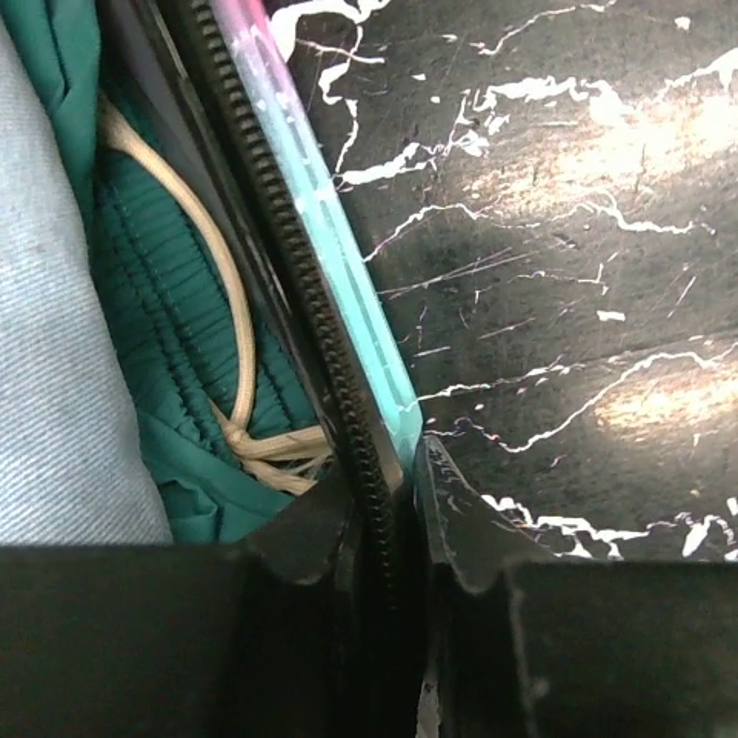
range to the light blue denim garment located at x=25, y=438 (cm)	11.5
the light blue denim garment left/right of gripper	left
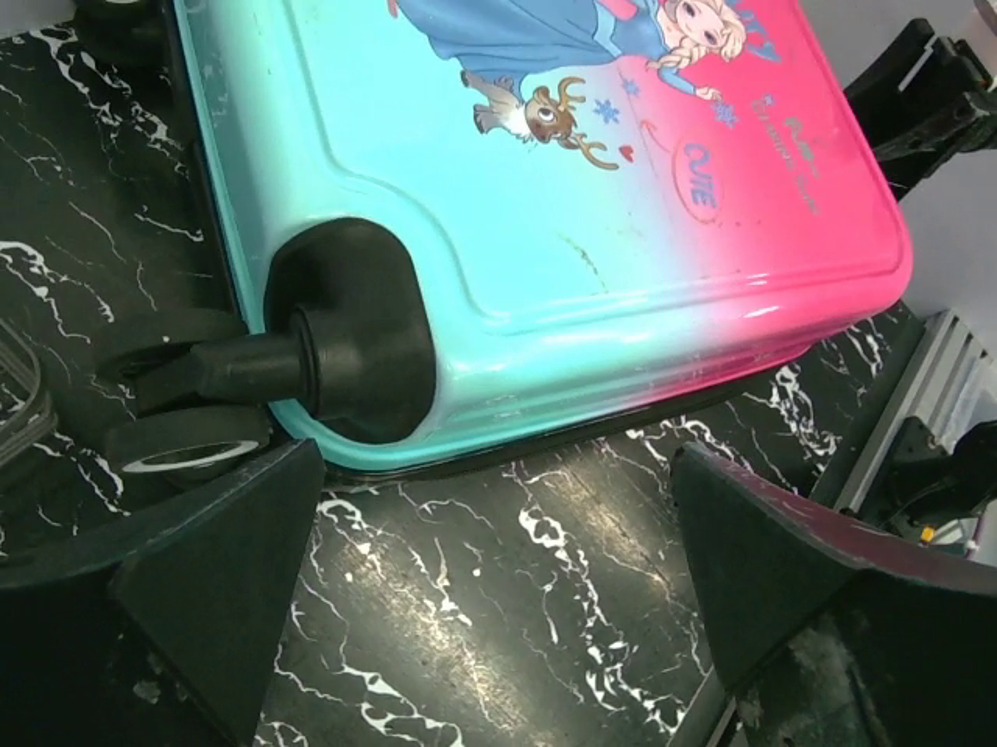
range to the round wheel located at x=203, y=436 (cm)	20.0
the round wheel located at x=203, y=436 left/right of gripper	left
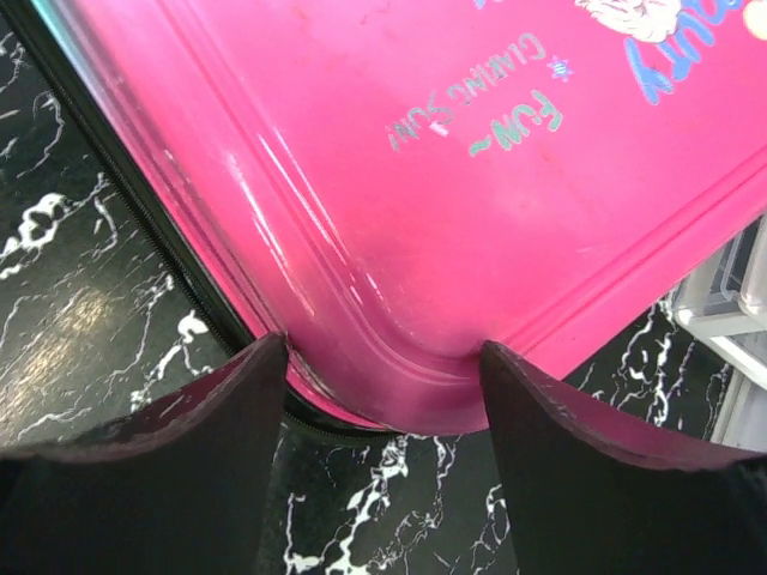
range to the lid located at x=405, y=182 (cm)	14.9
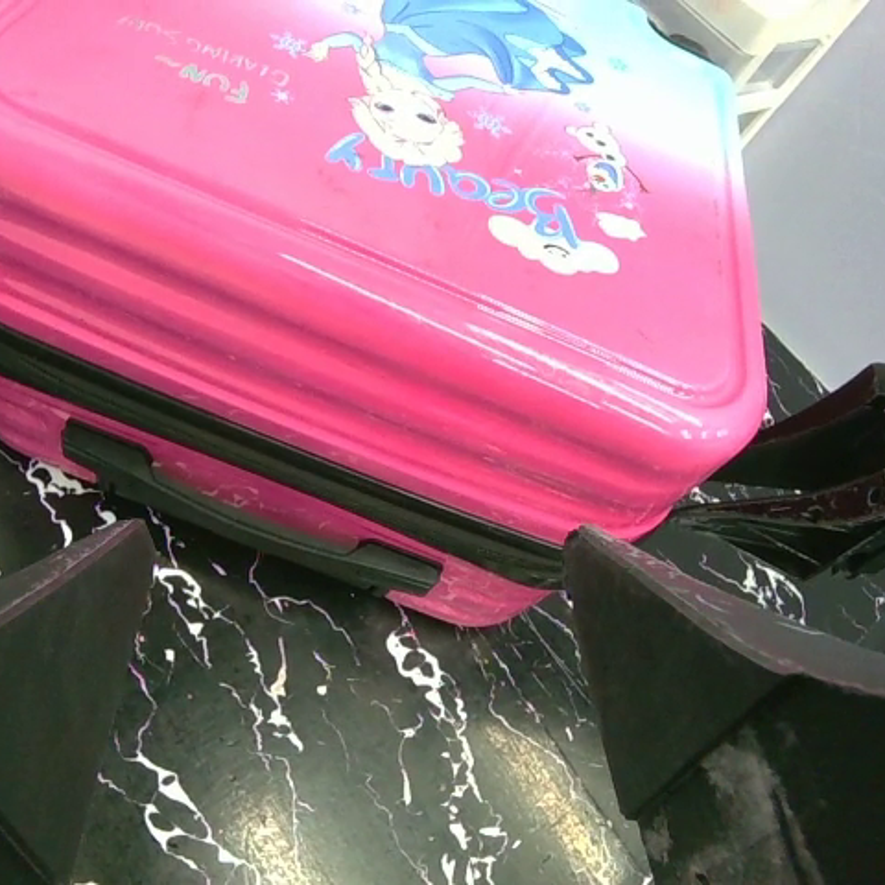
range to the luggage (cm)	27.2
